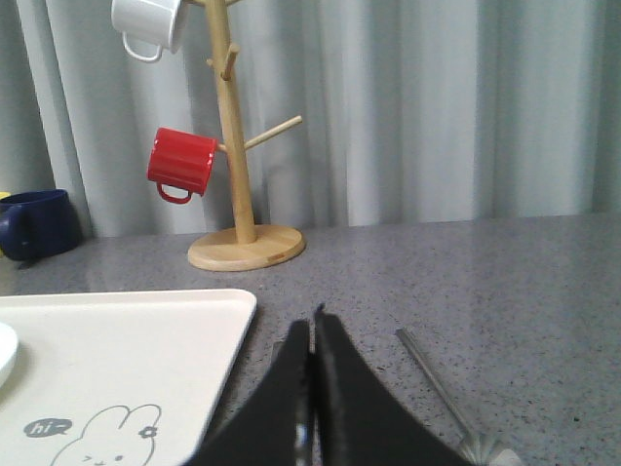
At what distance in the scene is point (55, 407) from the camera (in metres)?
0.342

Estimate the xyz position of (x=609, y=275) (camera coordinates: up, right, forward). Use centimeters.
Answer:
(-4.2, 29.6, 48.3)

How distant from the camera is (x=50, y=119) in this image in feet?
2.265

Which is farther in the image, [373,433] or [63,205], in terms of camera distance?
[63,205]

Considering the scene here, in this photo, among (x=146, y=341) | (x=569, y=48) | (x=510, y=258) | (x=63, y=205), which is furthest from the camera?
(x=63, y=205)

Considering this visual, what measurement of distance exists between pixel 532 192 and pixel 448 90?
0.612 ft

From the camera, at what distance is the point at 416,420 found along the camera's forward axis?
0.240 feet

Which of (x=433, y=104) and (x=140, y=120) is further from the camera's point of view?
(x=140, y=120)

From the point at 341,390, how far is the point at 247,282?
453mm

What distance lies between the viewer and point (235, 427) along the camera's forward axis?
72 millimetres

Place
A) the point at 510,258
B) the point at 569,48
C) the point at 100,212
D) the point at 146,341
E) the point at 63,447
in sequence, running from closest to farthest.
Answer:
1. the point at 63,447
2. the point at 146,341
3. the point at 510,258
4. the point at 569,48
5. the point at 100,212

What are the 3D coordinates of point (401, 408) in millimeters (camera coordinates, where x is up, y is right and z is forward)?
(-27, 14, 76)

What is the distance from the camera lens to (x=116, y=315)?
1.535 ft

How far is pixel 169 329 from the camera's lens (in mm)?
436

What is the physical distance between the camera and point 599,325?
15.67 inches

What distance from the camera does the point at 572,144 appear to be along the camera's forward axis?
0.638 metres

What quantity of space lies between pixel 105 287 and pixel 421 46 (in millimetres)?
488

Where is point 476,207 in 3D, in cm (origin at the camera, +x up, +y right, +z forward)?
(3.6, 23.3, 67.8)

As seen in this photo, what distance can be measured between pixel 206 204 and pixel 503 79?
0.445m

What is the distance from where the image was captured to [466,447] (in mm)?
274

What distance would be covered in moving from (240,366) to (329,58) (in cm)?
42.6

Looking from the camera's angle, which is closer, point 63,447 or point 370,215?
point 63,447

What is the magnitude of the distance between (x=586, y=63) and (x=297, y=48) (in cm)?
36.3
